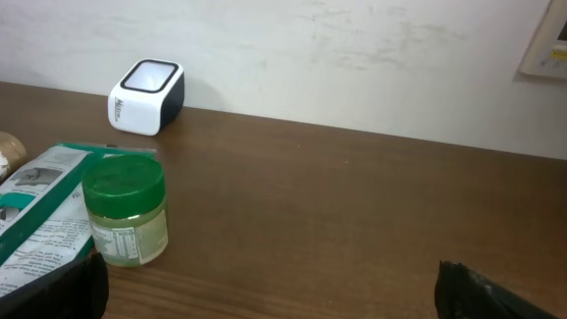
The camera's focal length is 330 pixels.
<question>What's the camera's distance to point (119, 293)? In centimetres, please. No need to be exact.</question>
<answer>~27 centimetres.</answer>
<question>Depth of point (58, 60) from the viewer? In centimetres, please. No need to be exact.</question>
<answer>~61 centimetres.</answer>
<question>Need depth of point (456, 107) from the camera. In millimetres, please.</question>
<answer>~587 millimetres.</answer>
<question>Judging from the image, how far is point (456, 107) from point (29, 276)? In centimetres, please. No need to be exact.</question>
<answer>~63 centimetres.</answer>
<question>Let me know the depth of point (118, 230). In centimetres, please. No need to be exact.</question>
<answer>~26 centimetres.</answer>
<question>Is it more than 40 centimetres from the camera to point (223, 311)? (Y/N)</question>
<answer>N.</answer>
